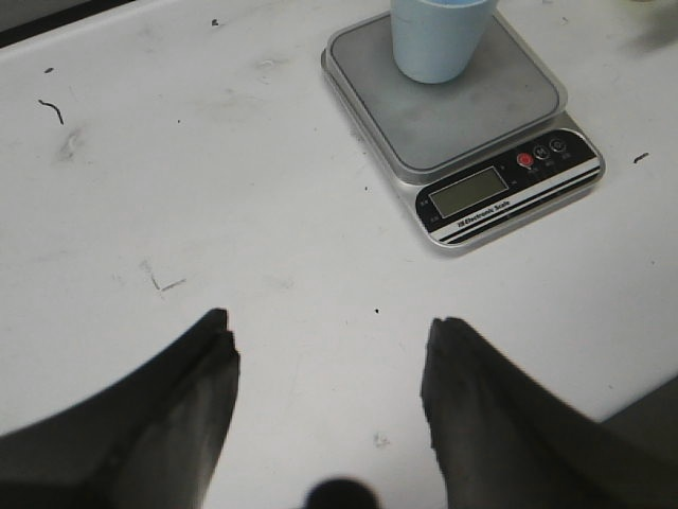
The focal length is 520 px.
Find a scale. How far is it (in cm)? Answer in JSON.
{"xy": [481, 151], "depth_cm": 37.1}
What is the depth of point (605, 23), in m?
0.465
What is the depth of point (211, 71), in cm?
44.8
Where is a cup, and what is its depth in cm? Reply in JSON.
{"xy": [436, 34], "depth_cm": 33.5}
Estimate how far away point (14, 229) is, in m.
0.385
